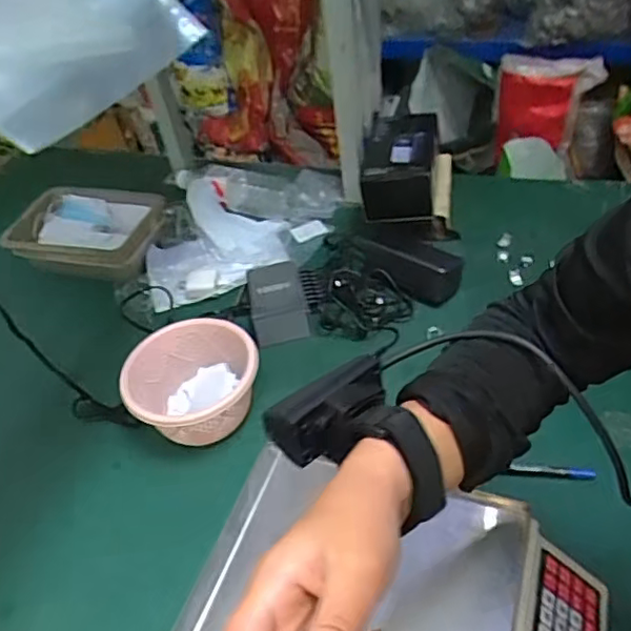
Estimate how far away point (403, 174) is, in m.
0.915
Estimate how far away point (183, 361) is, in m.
0.672
